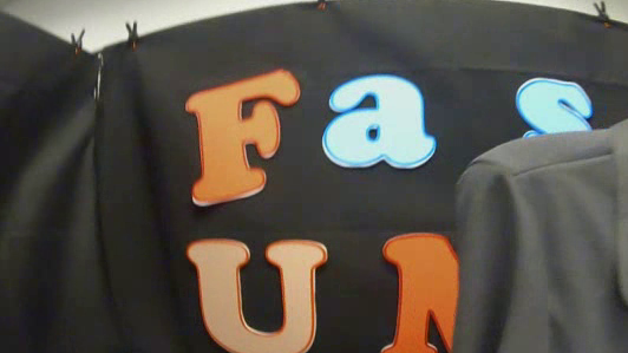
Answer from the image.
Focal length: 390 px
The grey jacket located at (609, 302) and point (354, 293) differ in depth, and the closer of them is the grey jacket located at (609, 302).
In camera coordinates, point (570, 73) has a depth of 83.0 centimetres.
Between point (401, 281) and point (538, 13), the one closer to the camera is point (401, 281).
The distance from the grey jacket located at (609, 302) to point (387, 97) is 77.3 centimetres.
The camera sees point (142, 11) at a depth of 135.9 centimetres.
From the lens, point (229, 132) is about 90.2 centimetres away.
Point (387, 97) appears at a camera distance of 87.9 centimetres.
